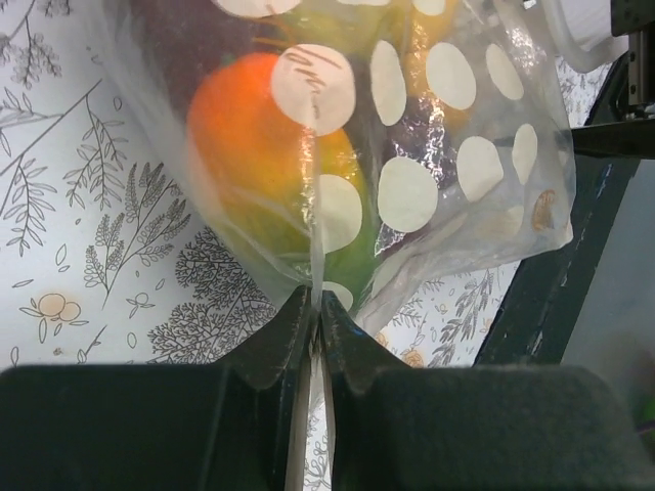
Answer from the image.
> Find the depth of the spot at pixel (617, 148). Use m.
Depth: 0.226 metres.
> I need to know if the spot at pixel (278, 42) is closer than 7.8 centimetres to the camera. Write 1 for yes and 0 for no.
0
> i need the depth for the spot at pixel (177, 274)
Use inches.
Approximately 8.0 inches.
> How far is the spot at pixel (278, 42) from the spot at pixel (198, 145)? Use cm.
Somewhere around 4.0 centimetres.
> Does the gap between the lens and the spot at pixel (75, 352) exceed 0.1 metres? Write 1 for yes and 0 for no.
1
